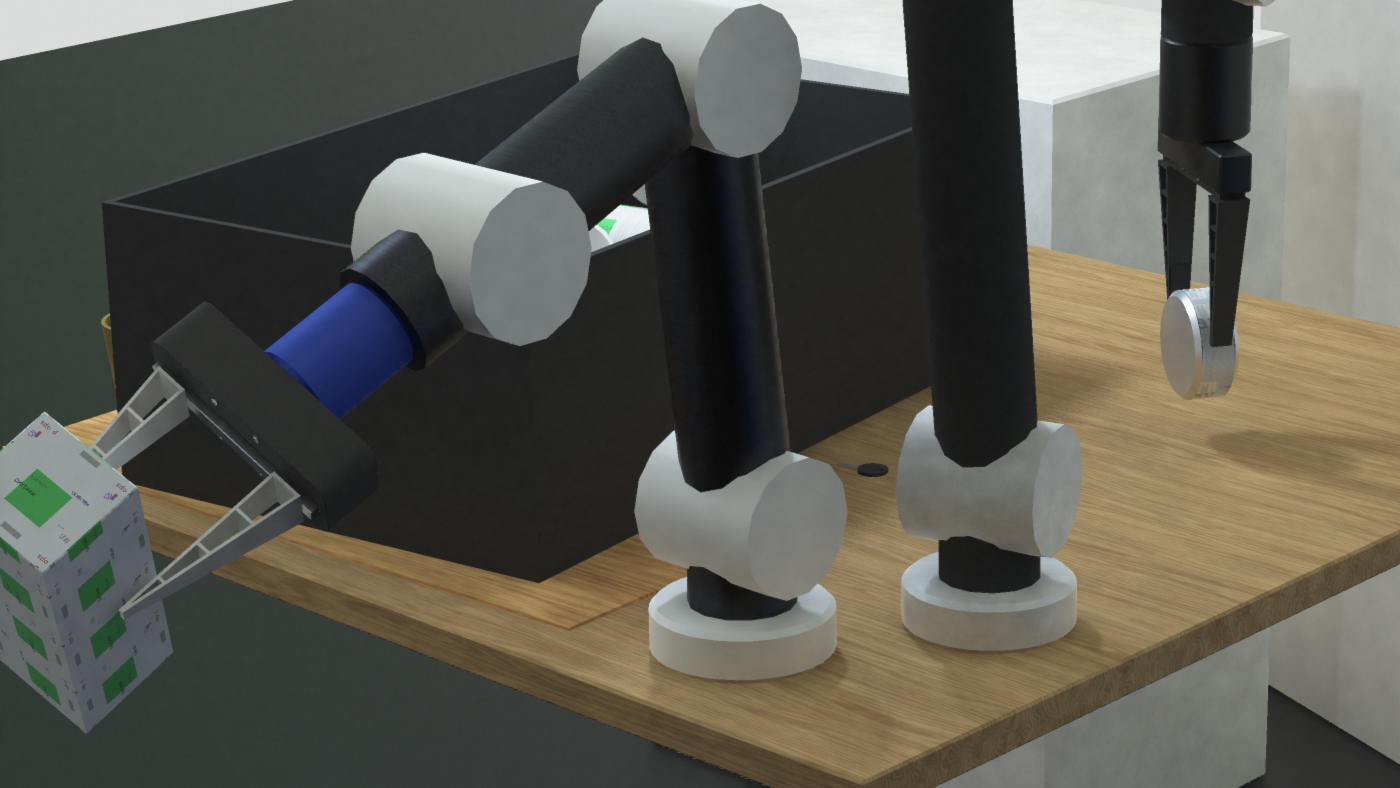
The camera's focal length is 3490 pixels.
The camera sees the box at (74, 575) at a depth of 183 cm.
The estimated distance from the key at (867, 469) to the box at (74, 575) is 94 cm.
The key at (867, 469) sits 265 cm from the camera.
